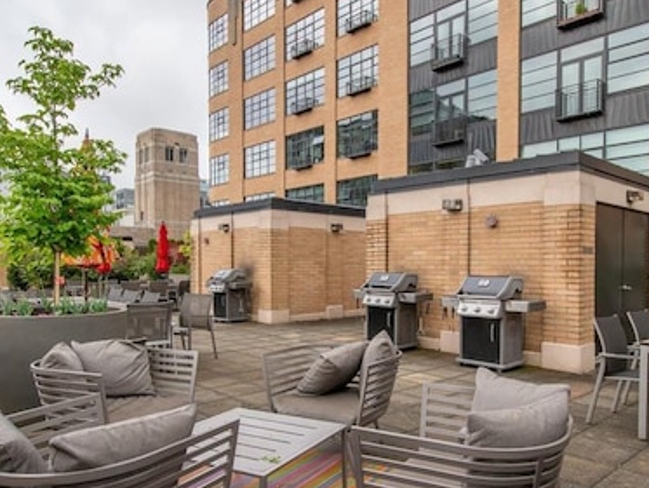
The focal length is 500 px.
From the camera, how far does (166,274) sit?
1792cm

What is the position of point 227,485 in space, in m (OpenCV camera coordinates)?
(-0.44, 1.11, 2.36)

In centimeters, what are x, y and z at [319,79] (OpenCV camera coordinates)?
(-16, -816, 2515)

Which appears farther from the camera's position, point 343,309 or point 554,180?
point 343,309

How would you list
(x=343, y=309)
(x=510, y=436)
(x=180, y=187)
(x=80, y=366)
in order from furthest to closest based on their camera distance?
(x=180, y=187) → (x=343, y=309) → (x=80, y=366) → (x=510, y=436)

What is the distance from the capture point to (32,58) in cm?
589

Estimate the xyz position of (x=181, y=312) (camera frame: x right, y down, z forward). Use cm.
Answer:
(-224, 110, 822)

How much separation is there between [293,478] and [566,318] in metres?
4.83

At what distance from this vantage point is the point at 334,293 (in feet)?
43.6

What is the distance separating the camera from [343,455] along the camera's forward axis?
10.8 ft

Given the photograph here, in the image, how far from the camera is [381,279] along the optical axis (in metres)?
8.53

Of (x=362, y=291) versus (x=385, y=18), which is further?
(x=385, y=18)

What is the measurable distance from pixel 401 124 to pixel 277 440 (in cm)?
1900

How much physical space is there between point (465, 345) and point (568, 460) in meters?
3.44

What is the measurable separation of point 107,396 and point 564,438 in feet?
11.2

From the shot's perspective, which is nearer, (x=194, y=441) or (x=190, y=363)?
(x=194, y=441)

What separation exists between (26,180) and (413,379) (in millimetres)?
5002

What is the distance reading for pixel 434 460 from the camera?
205 cm

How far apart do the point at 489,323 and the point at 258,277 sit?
22.3ft

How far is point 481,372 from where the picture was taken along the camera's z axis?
2744 mm

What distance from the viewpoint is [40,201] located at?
5506 mm

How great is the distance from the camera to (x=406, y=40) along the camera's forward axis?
20.7m

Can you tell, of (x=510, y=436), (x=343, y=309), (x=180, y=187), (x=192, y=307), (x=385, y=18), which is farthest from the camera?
(x=180, y=187)
